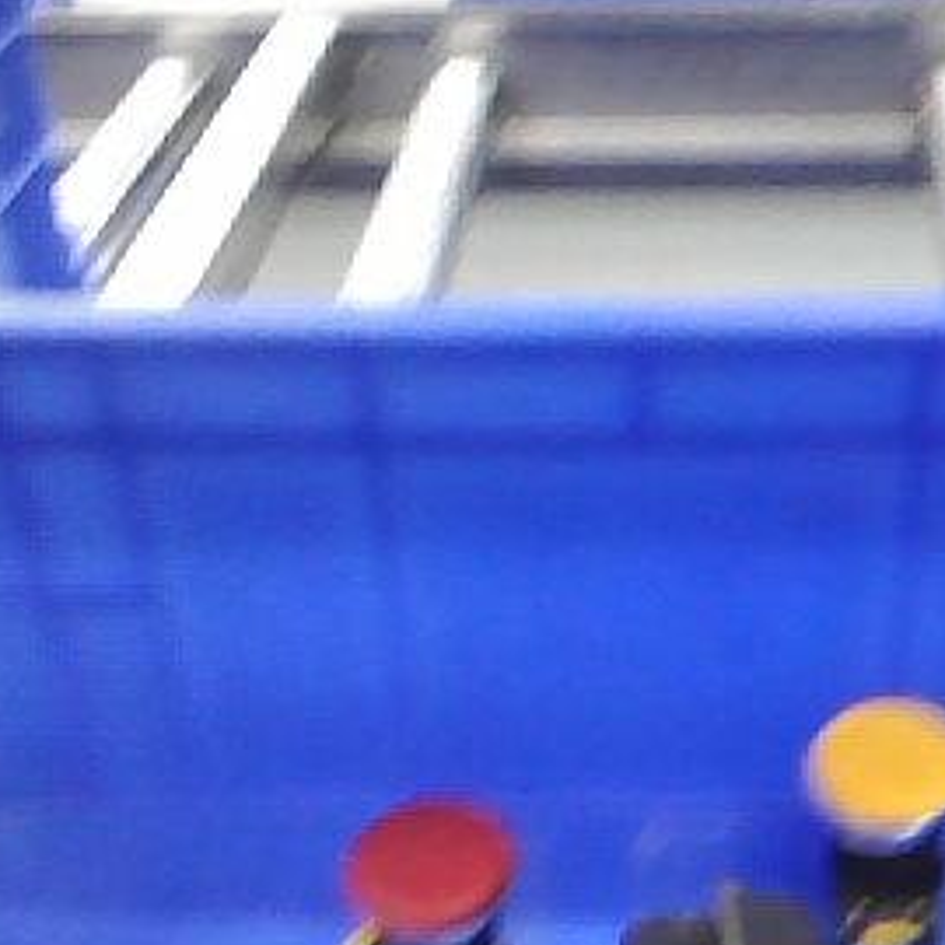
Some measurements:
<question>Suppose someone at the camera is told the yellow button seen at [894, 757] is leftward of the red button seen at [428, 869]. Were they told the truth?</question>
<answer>no</answer>
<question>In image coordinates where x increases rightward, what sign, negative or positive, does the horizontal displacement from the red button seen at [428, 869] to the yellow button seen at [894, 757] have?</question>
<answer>positive</answer>
